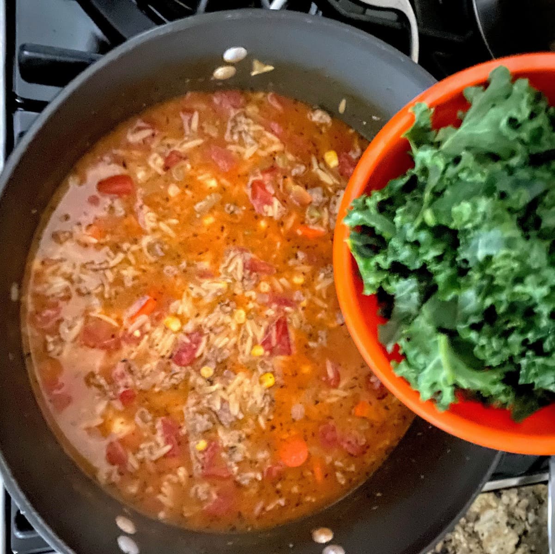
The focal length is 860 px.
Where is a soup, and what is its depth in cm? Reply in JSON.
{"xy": [207, 316], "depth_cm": 49.3}
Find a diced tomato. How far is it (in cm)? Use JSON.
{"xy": [100, 335], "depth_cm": 48.7}
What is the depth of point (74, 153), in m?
0.478
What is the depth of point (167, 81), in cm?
47.8
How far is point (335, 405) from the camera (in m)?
0.506
